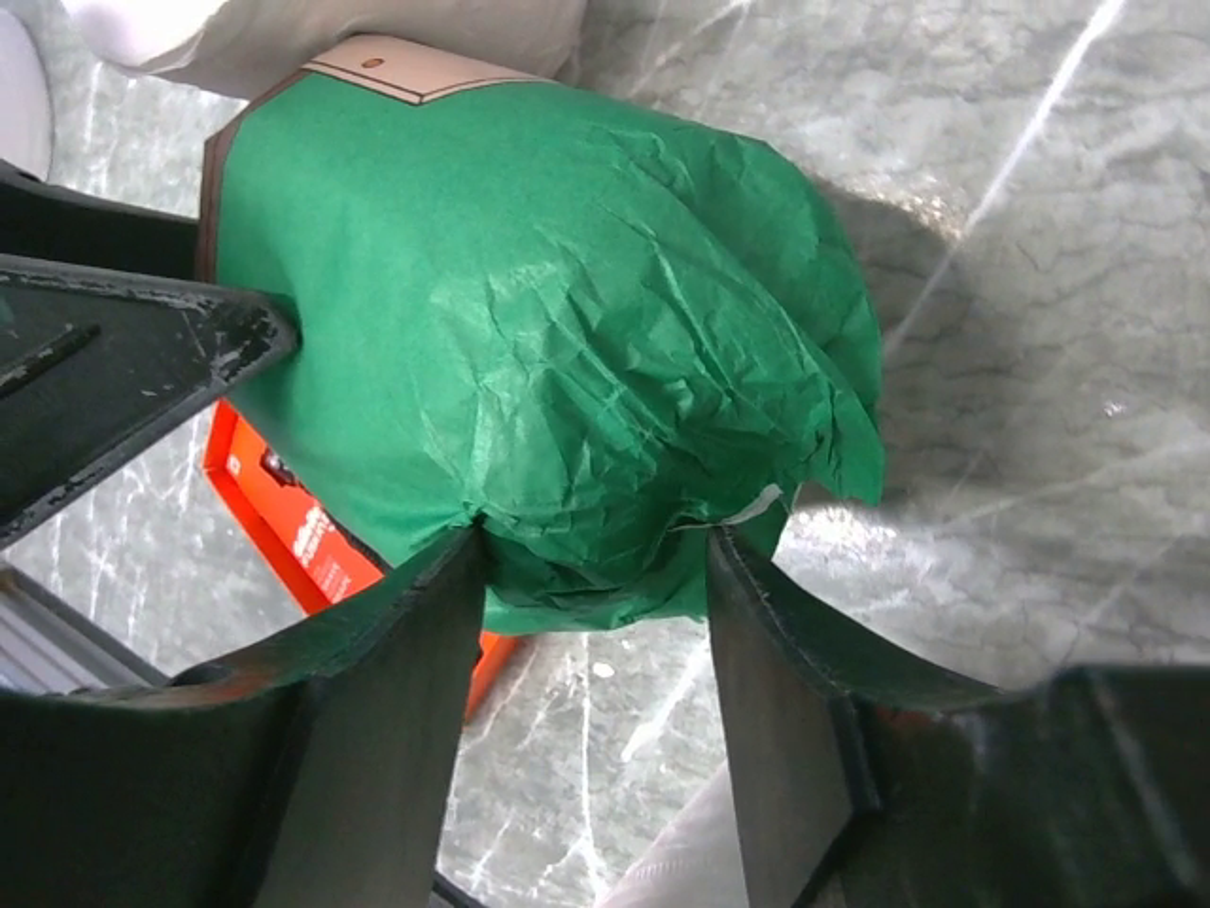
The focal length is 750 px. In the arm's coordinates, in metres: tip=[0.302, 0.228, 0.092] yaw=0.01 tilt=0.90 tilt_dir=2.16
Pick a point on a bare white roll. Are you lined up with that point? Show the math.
Bare white roll: at (233, 48)
Where the gripper would land if lowered straight down: (592, 541)
Gap right in the image: about -0.089 m
Gap up in the image: about 0.106 m
Image right, in the arm's axes = (cos(yaw), sin(yaw)) = (cos(0.01), sin(0.01)) = (1.000, 0.010)
Image up, in the arm's axes = (-sin(yaw), cos(yaw)) = (-0.010, 1.000)
Move = gap right * image right + gap up * image up = -0.089 * (1.000, 0.010) + 0.106 * (-0.010, 1.000) = (-0.090, 0.105) m
Goal = tip + move = (0.302, 0.228) + (-0.090, 0.105) = (0.212, 0.333) m
Distance to move = sqrt((-0.090)^2 + 0.105^2) = 0.138 m
Lined up (within 0.02 m)? 0.138 >= 0.02, so no
